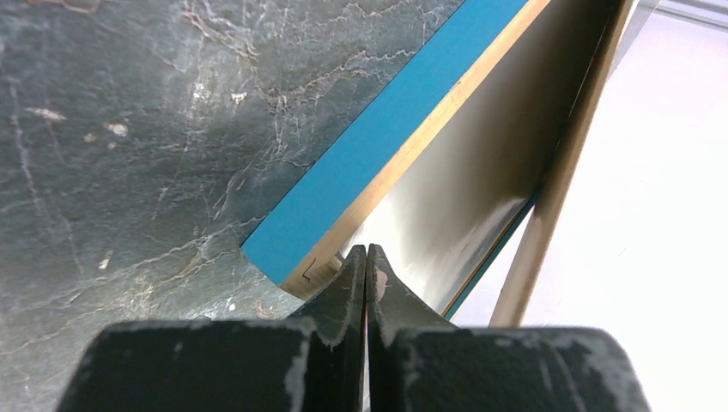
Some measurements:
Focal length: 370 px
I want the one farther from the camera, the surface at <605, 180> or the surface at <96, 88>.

The surface at <605, 180>.

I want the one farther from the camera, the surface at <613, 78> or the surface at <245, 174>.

The surface at <613, 78>.

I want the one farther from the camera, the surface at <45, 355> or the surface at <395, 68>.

The surface at <395, 68>.

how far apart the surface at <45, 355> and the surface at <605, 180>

72.2 cm.

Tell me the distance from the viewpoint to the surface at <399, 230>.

20.3 cm.

